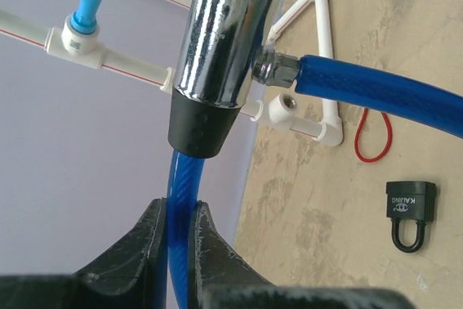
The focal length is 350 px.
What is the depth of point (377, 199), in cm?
50.4
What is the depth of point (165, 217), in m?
0.122
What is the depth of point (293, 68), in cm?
10.4
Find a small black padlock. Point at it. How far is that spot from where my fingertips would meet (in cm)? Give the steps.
Where the fingertips would meet: pixel (180, 209), depth ≈ 14.8 cm
Small black padlock: pixel (411, 194), depth ≈ 43.0 cm
Forward = object depth - fingertip depth = 43.0 - 14.8 = 28.2 cm
Right of the fingertips ≈ 27.0 cm
Down from the fingertips ≈ 3.0 cm
Total distance = sqrt(forward^2 + right^2 + down^2) = sqrt(28.2^2 + 27.0^2 + 3.0^2) = 39.2 cm
